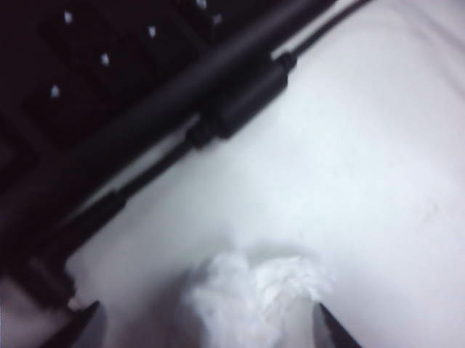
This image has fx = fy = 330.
How much more forward travel do the fingers need to be level with the thick ferrite seen at [240, 101]? Tell me briefly.
Roughly 4.6 cm ahead of the tips.
I need to point straight at the thick ferrite seen at [240, 101]. How much left/right, how much up/down? Tell me briefly.
The move is 0.9 cm right and 4.7 cm up.
what's the side-to-side gap from the fingers to the paper ball seen at [254, 300]
Tell me briefly.
1.4 cm right.
How far ahead of your fingertips is the paper ball seen at [254, 300], counting only the way the gripper faces? Tell me briefly.
0.7 cm.
